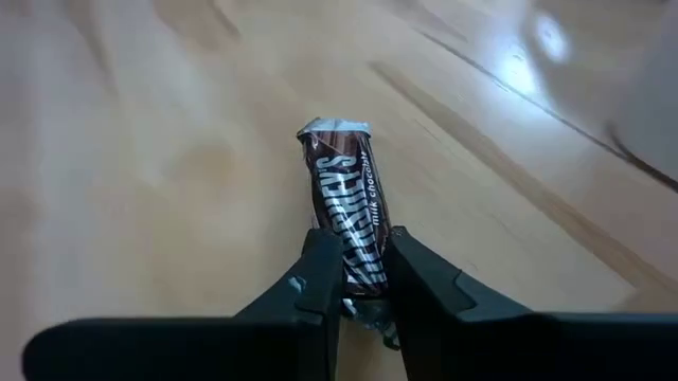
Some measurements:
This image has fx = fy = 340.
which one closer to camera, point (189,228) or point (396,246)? point (396,246)
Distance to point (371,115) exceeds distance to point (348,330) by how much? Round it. 6 centimetres
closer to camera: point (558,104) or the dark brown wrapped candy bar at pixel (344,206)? the dark brown wrapped candy bar at pixel (344,206)
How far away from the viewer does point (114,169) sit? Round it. 16 centimetres
